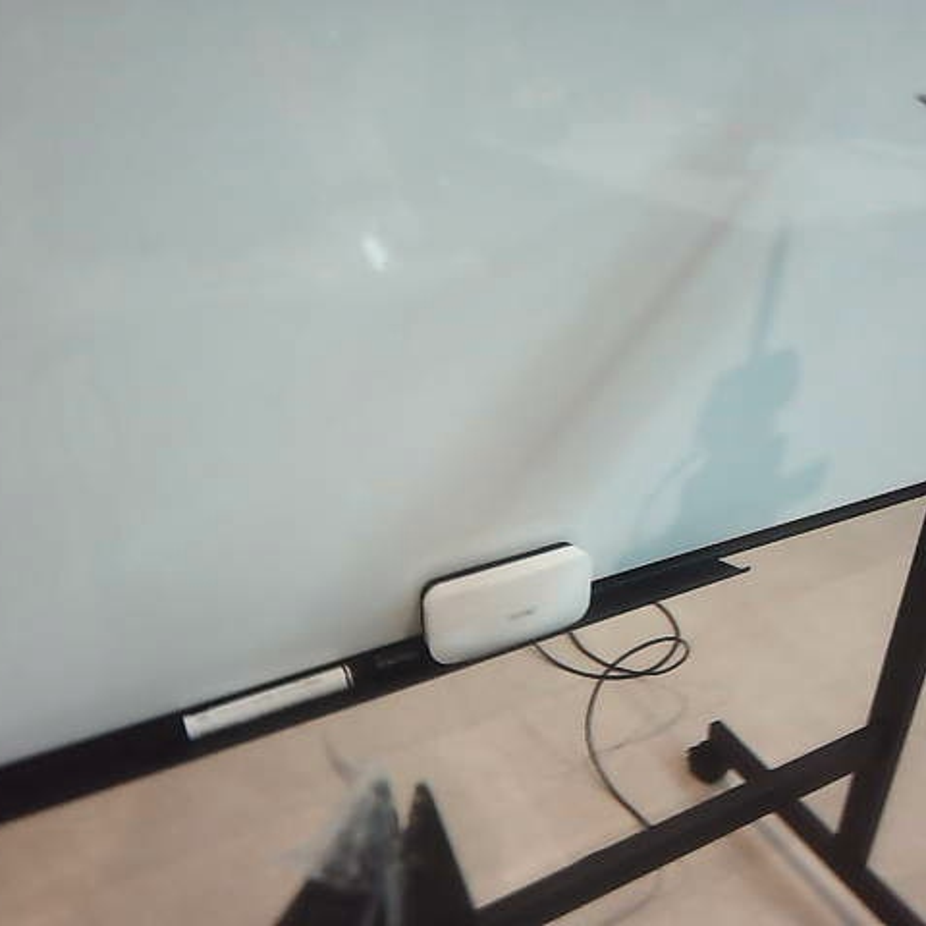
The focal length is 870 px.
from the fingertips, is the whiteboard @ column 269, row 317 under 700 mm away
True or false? true
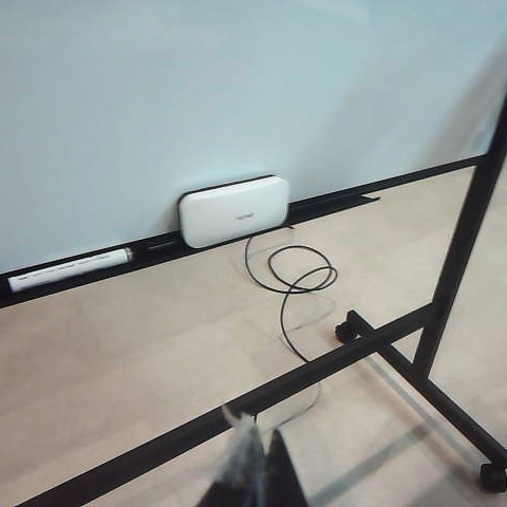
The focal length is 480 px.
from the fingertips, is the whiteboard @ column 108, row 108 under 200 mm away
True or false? false
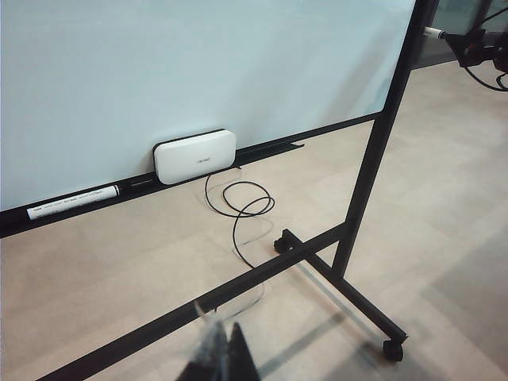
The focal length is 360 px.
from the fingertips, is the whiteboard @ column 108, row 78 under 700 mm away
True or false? true
